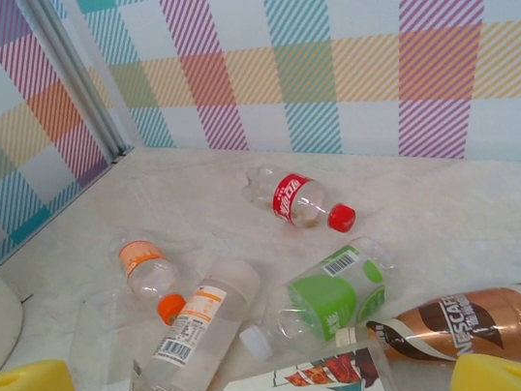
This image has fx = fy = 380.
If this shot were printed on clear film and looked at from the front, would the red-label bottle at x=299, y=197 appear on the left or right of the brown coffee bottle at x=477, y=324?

left

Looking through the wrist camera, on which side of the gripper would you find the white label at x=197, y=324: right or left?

left

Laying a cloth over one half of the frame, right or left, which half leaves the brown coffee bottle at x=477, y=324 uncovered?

left

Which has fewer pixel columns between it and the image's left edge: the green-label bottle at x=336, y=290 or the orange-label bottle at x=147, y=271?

the orange-label bottle

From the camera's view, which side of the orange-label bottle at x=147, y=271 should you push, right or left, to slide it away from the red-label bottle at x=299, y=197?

right

